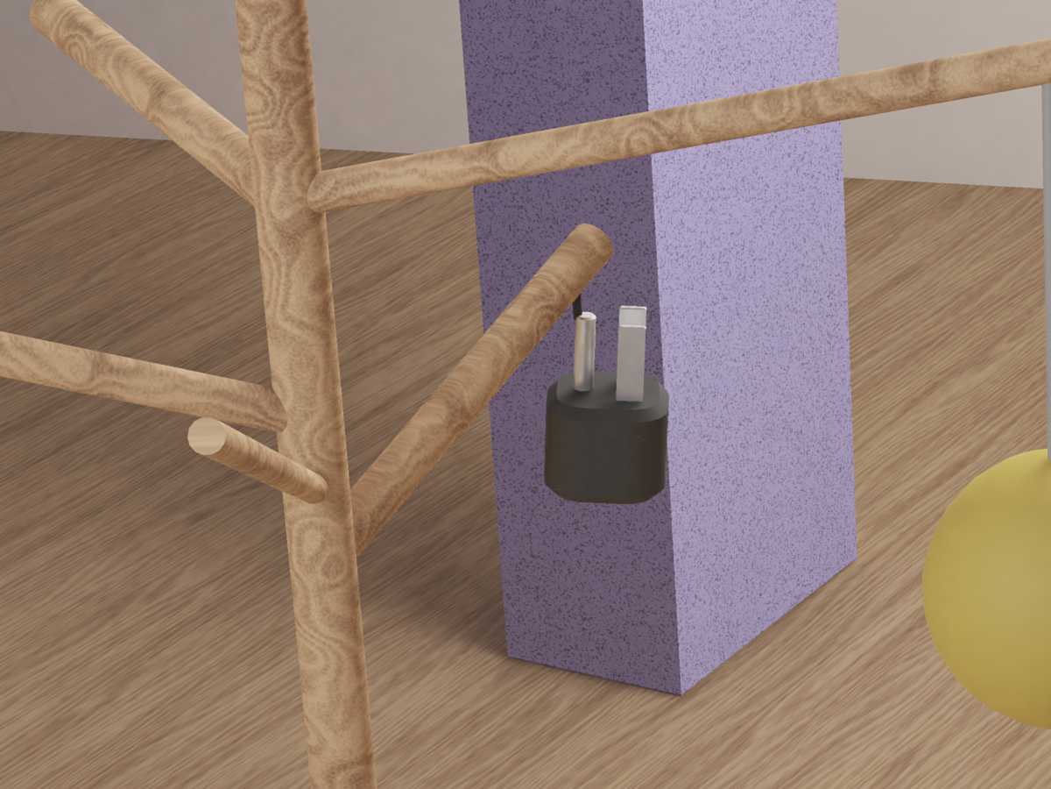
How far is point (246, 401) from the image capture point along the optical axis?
0.810 meters

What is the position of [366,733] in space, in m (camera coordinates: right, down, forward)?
(-0.035, 0.075, 0.844)

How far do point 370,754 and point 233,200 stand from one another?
11.593ft

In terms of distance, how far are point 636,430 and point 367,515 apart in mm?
83

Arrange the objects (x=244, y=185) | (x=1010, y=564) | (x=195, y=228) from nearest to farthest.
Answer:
(x=1010, y=564), (x=244, y=185), (x=195, y=228)

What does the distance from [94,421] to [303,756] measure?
791 mm

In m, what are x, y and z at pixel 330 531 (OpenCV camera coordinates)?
(-0.042, 0.030, 0.823)

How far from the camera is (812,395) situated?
10.505 ft

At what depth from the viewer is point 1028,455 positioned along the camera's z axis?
0.769 metres

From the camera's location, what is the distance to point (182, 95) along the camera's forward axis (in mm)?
829

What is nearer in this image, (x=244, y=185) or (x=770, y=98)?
(x=770, y=98)

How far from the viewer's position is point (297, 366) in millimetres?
808

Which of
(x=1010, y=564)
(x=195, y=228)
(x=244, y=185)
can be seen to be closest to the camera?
(x=1010, y=564)

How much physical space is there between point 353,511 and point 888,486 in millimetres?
2660

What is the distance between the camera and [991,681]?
76.0cm

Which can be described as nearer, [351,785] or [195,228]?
[351,785]

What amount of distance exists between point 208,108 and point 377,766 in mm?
2220

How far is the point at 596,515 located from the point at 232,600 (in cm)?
41.3

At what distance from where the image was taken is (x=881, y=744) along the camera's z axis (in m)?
2.995

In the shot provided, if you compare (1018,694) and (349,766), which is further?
(349,766)

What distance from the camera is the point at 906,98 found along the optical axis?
29.26 inches

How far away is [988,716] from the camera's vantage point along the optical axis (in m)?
3.027

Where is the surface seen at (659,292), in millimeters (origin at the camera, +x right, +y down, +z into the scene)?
(105, -79, 2963)
